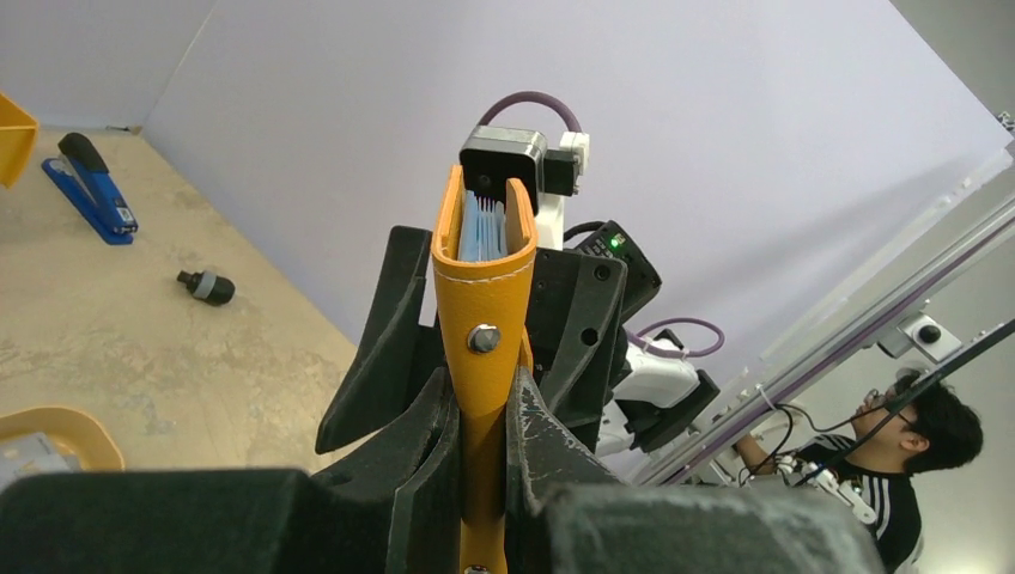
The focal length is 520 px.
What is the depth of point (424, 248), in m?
0.27
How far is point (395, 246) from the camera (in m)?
0.27
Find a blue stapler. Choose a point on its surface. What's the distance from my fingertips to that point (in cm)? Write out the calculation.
Where the fingertips would meet: pixel (488, 379), depth ≈ 14.8 cm
Blue stapler: pixel (76, 170), depth ≈ 64.8 cm
Forward = object depth - fingertip depth = 64.8 - 14.8 = 50.0 cm
Right of the fingertips ≈ -55.2 cm
Down from the fingertips ≈ -18.0 cm
Distance = √(forward² + right² + down²) = √(50.0² + (-55.2)² + (-18.0)²) = 76.6 cm
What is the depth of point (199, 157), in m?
0.87
